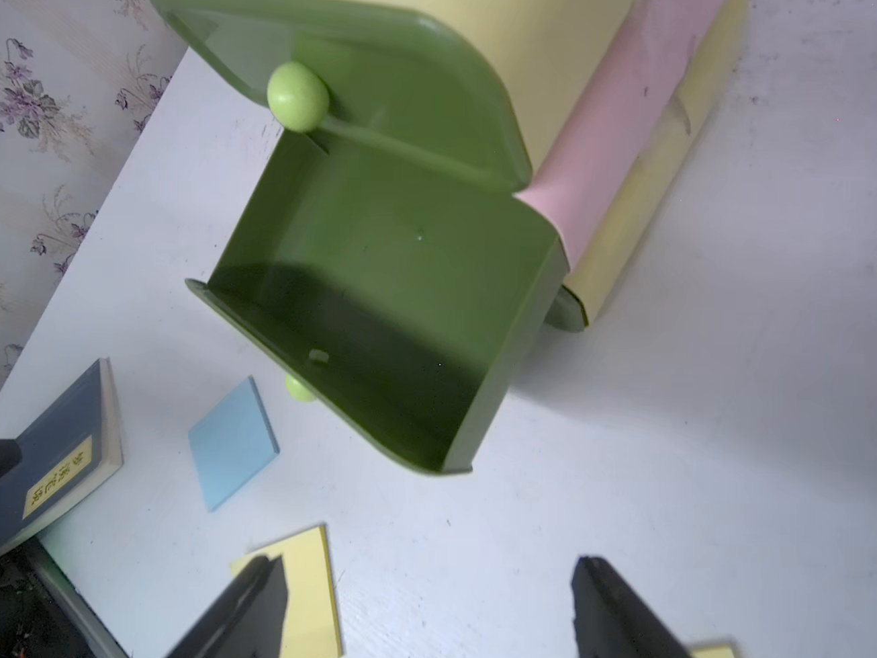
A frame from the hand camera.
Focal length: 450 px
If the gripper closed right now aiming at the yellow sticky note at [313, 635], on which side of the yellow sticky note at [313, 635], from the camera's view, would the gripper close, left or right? right
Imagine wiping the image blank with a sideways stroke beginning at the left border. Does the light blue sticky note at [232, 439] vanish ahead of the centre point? yes
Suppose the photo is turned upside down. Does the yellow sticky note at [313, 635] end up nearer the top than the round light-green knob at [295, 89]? yes
